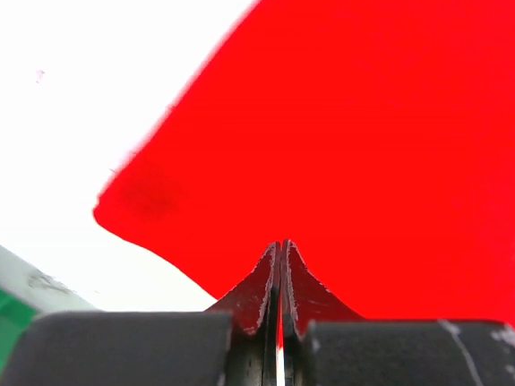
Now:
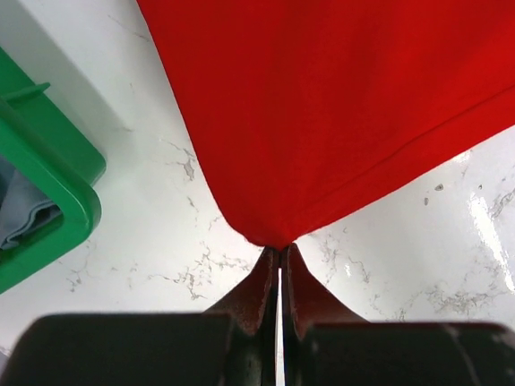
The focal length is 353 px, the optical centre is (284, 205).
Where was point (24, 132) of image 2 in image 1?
out of view
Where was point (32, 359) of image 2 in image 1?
on the gripper
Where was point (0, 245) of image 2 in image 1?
out of view
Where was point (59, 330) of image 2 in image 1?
on the gripper
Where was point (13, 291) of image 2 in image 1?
out of view
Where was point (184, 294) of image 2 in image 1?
out of view
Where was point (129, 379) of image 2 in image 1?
on the gripper
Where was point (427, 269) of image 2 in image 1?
out of view
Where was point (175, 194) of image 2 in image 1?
out of view
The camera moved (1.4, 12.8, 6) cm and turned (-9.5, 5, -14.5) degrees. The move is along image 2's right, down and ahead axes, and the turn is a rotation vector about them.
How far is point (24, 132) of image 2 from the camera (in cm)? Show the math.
In image 1: out of view, so can't triangulate
Estimated depth ~ 13.6 cm
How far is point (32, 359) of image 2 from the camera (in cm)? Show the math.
In image 1: it moves with the camera, so can't triangulate
Estimated depth ~ 3.1 cm
